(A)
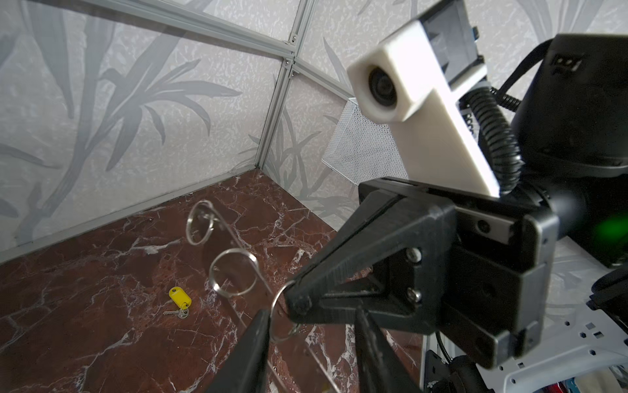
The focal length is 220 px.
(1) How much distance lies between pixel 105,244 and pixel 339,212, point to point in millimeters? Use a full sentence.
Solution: Going straight from pixel 105,244 to pixel 339,212 covers 627 millimetres.
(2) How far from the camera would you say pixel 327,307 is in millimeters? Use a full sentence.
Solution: The distance from the camera to pixel 327,307 is 106 millimetres.
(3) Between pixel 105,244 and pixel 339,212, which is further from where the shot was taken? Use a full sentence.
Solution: Between pixel 105,244 and pixel 339,212, the one that lies farther from the camera is pixel 339,212.
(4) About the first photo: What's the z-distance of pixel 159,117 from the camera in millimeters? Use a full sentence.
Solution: The estimated depth of pixel 159,117 from the camera is 478 millimetres.
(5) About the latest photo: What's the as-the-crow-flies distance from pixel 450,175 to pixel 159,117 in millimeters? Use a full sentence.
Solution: The distance of pixel 450,175 from pixel 159,117 is about 564 millimetres.
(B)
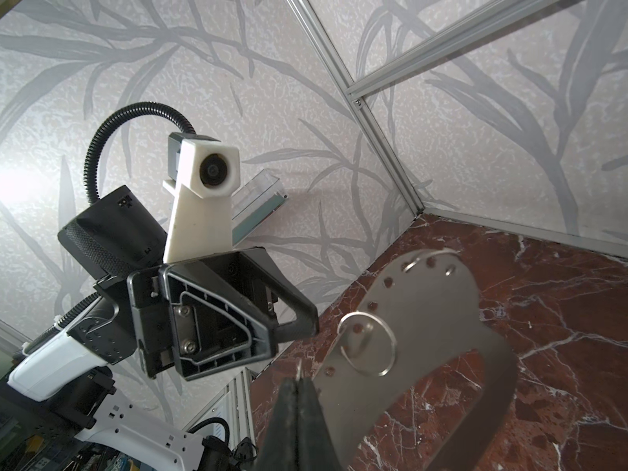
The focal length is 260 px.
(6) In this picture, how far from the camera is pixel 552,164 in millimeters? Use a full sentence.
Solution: From the viewpoint of this photo, pixel 552,164 is 476 millimetres away.
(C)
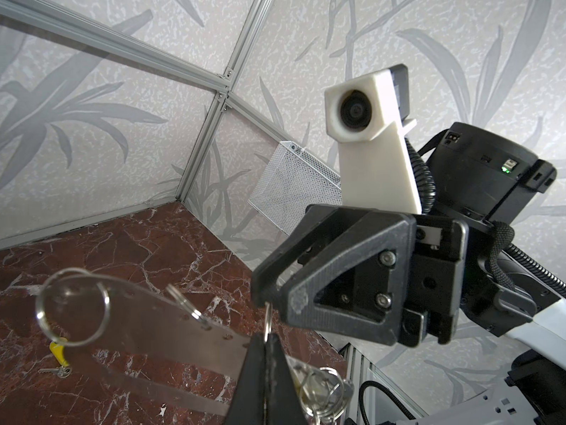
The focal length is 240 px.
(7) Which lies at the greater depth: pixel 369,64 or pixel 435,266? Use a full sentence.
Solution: Between pixel 435,266 and pixel 369,64, the one that lies farther from the camera is pixel 369,64.
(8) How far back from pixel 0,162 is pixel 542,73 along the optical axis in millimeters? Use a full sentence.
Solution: Pixel 542,73 is more remote from the camera than pixel 0,162 by 135 millimetres.
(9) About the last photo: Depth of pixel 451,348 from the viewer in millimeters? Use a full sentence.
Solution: The distance from the camera to pixel 451,348 comes out to 663 millimetres.
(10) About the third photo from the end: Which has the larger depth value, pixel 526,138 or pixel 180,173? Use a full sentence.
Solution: Of pixel 526,138 and pixel 180,173, the one farther from the camera is pixel 180,173.
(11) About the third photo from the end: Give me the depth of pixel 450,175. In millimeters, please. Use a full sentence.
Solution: Pixel 450,175 is at a depth of 115 millimetres.
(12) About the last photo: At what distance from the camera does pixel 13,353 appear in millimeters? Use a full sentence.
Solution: Pixel 13,353 lies at roughly 317 millimetres from the camera.
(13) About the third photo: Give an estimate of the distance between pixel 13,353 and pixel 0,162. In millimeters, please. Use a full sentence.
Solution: The segment joining pixel 13,353 and pixel 0,162 has a length of 286 millimetres.
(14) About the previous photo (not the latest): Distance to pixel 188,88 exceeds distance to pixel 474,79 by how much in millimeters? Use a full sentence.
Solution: Seen from the camera, pixel 188,88 lies further off than pixel 474,79 by about 138 millimetres.
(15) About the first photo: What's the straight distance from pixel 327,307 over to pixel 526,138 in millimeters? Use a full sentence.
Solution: The distance separating pixel 327,307 and pixel 526,138 is roughly 149 millimetres.
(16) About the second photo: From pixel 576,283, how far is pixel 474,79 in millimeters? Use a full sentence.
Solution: Going straight from pixel 576,283 to pixel 474,79 covers 350 millimetres.
